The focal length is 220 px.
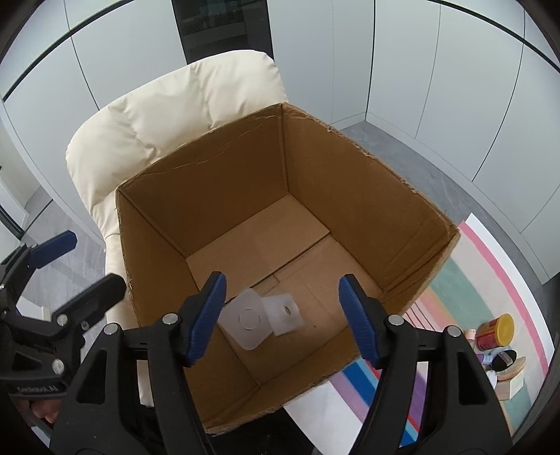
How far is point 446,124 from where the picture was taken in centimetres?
85.2

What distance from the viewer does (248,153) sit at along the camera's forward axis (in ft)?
1.06

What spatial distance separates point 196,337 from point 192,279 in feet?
1.06

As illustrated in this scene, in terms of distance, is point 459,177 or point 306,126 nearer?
point 306,126

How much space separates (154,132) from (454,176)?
4.781 ft

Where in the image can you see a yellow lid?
[497,331]

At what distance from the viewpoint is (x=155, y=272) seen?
223 millimetres

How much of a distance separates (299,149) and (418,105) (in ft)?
3.80

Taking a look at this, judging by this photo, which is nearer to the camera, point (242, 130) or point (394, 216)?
point (394, 216)

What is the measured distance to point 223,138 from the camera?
0.911 ft

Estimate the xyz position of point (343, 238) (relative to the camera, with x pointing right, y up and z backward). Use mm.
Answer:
(109, -31, -359)

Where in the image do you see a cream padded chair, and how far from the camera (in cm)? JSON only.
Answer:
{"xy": [168, 116], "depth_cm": 35.6}

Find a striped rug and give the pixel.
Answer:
(466,280)

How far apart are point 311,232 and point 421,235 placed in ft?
0.73

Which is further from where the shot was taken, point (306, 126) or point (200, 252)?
point (200, 252)

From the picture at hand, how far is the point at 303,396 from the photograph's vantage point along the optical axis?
217 mm

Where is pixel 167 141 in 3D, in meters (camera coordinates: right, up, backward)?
(-0.234, 0.162, -0.381)

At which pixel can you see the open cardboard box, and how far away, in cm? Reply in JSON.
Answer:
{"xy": [350, 182], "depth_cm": 26.2}

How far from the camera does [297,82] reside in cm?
91.0

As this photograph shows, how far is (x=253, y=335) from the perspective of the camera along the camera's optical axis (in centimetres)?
28.5

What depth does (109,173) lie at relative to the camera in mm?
315
